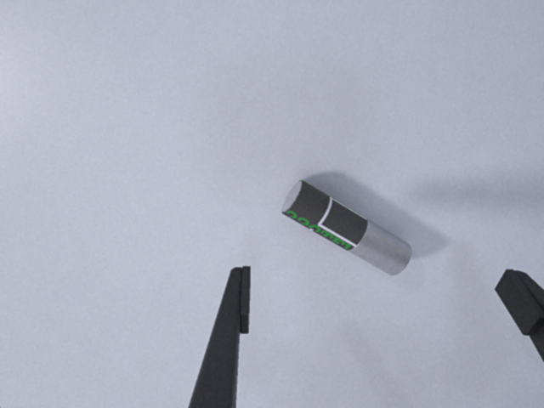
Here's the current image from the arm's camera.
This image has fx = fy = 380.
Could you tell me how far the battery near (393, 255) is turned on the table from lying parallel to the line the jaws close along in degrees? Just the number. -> 30
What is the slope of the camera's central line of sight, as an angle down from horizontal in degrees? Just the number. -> 60
